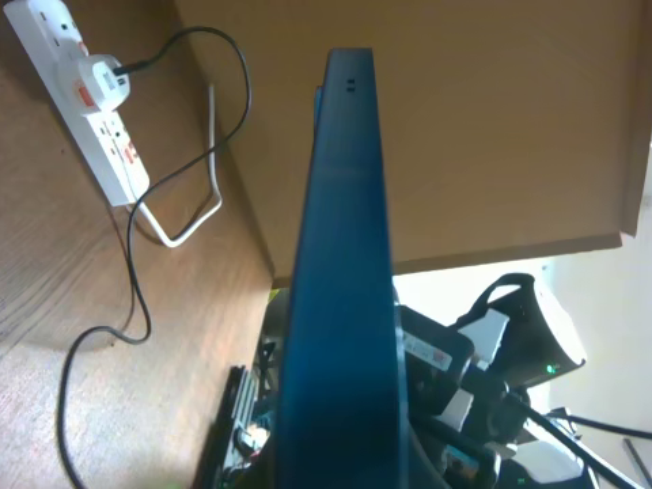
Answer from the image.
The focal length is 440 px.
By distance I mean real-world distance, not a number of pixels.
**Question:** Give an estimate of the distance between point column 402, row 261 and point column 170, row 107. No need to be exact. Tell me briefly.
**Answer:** Roughly 58 cm.

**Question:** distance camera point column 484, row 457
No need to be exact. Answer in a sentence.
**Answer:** I'd say 22 cm.

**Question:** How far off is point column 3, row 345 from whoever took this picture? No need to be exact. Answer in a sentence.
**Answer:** The depth is 35 cm.

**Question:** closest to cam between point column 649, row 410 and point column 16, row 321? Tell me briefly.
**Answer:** point column 16, row 321

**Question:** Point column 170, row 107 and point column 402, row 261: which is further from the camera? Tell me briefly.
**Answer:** Looks like point column 402, row 261.

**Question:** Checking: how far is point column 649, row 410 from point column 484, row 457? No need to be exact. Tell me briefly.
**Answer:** Somewhere around 438 cm.

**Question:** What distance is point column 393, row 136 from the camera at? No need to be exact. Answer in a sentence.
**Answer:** It's about 85 cm away.

